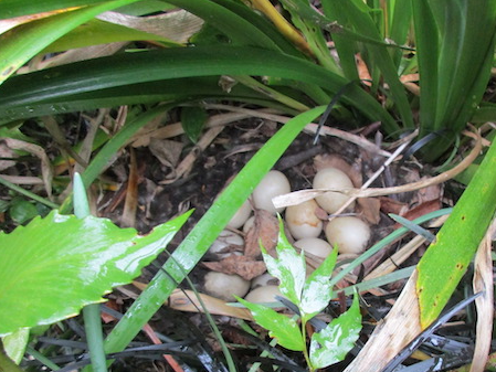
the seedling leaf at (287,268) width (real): 3.2 cm
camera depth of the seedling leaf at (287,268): 60.3 cm
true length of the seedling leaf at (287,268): 7.8 cm
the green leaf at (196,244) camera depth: 71.8 cm
